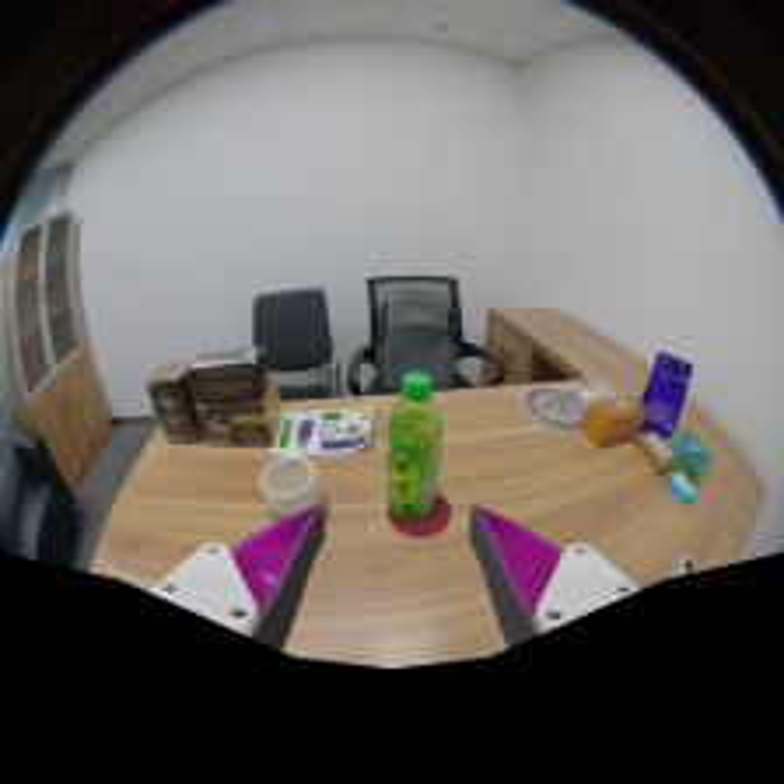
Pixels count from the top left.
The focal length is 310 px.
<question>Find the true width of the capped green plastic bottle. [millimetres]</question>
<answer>55</answer>
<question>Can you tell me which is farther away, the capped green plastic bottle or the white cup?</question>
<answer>white cup</answer>
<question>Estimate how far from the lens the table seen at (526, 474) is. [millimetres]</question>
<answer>457</answer>
